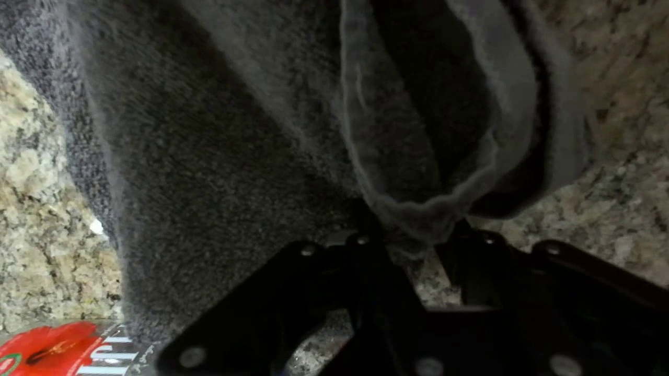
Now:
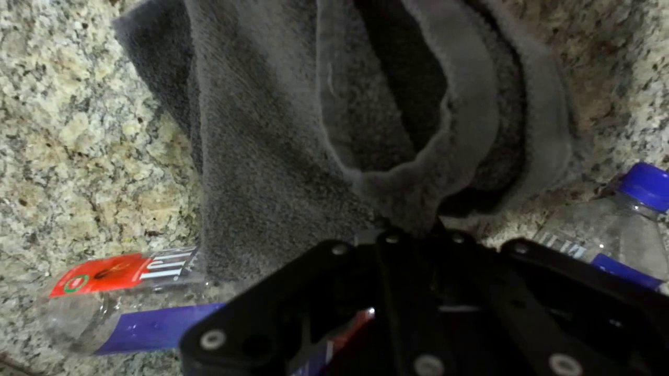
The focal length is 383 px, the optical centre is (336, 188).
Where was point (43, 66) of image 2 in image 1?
out of view
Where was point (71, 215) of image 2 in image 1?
[24, 266]
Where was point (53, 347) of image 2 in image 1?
out of view
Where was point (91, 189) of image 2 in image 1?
[44, 240]
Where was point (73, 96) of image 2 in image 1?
[20, 129]
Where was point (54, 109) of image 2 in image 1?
[1, 143]
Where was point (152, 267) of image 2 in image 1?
[97, 355]
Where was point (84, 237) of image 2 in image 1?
[39, 292]
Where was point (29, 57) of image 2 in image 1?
out of view
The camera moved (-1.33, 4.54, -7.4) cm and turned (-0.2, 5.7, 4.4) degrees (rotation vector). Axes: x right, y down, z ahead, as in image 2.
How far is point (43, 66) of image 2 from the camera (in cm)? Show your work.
In image 1: out of view, so can't triangulate
Depth ~ 25.9 cm
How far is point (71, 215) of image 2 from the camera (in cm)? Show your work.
In image 1: (24, 266)
Lens distortion: small
With the camera's turn undone = (24, 266) rotated by (0.2, -5.7, -4.4) degrees = (-37, 299)
Disparity in x = -37 - 71 = -108 px
Pixels from centre = -37 - 336 = -373 px
Depth = (focal length * move right - pixels from centre * move ahead) / disparity = (383 * (-1.33) - (-373) * (-7.4)) / (-108) = (-509.39 - 2760.2) / (-108) = -3269.59 / (-108) = 30.3 cm
